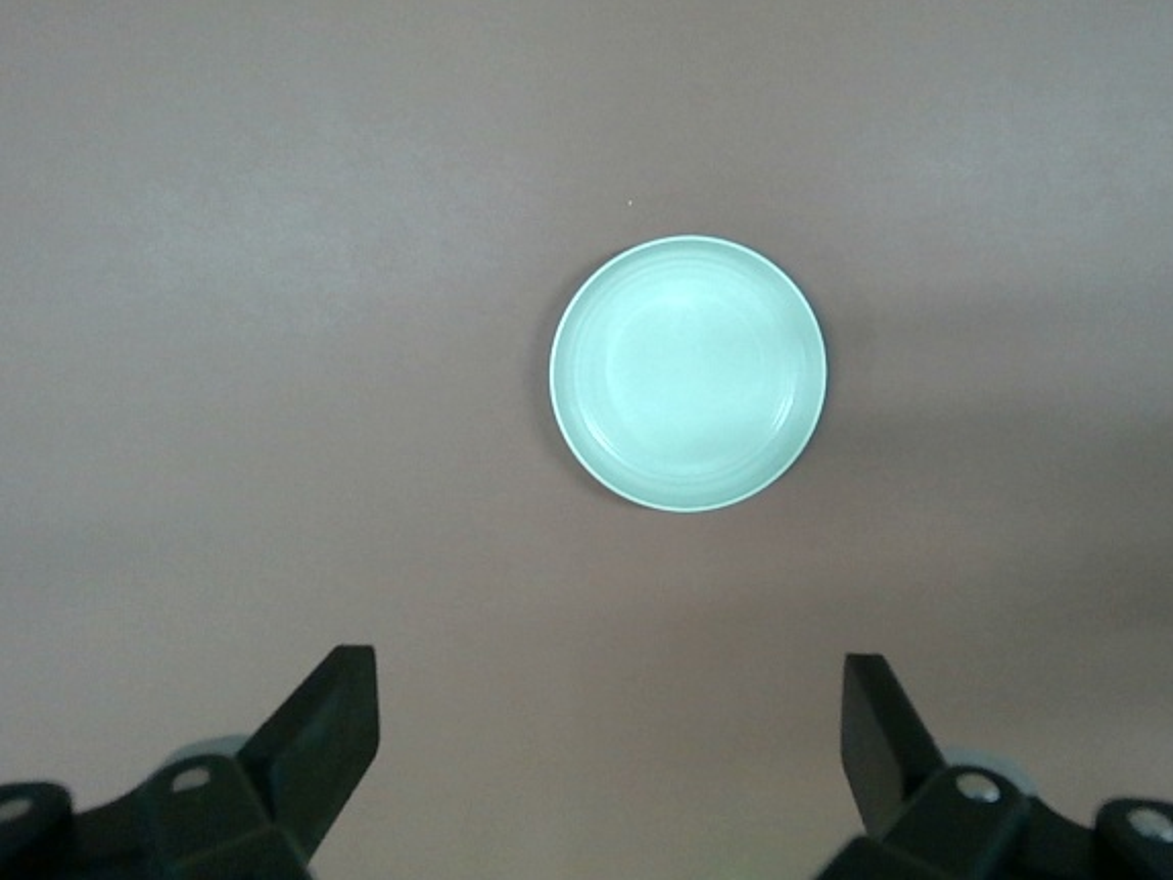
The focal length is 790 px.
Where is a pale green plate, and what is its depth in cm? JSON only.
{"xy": [687, 360], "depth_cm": 53.4}
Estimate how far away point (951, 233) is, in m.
0.520
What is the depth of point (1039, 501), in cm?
54.7
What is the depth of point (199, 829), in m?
0.088
